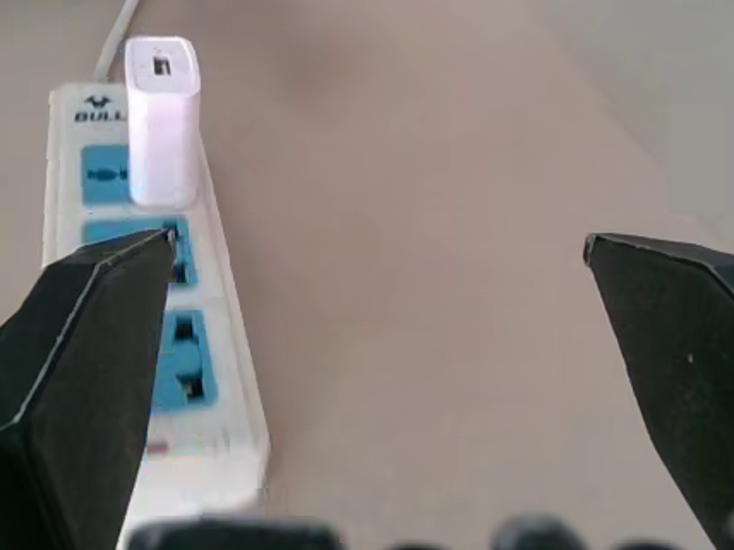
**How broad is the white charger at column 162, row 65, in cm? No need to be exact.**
2cm

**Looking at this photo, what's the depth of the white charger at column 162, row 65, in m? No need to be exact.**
0.22m

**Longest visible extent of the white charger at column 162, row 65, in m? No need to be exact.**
0.06m

